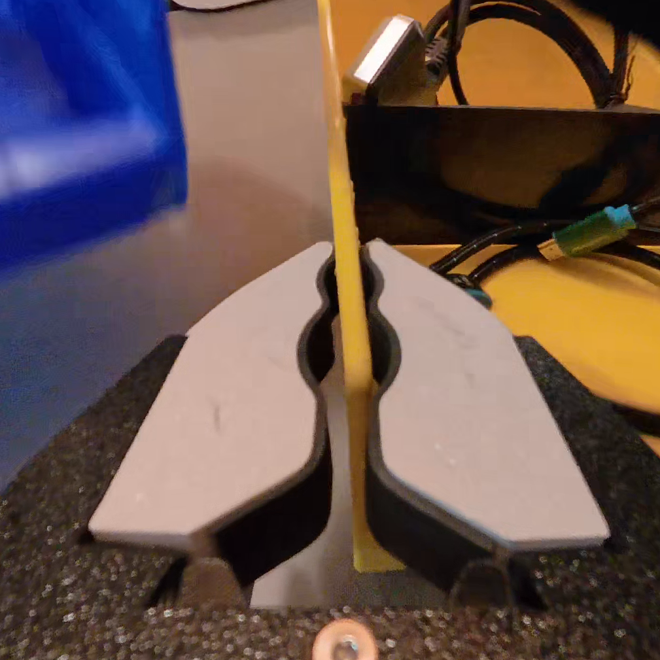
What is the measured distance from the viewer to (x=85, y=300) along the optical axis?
239 millimetres

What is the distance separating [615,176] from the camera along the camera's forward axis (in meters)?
0.229

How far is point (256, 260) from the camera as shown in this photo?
25.9cm

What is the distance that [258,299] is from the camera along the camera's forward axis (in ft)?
0.341

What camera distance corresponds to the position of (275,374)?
87 millimetres

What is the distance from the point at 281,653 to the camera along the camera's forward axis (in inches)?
2.03

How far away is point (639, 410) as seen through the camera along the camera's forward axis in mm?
156

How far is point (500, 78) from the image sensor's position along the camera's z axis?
31.5cm

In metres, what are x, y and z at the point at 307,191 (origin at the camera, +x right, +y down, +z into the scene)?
(-0.012, -0.079, 0.291)

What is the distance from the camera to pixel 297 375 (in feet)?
0.284

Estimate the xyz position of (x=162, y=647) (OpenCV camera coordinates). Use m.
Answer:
(-0.016, 0.029, 0.053)

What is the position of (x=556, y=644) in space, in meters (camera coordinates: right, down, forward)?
(0.022, 0.029, 0.051)
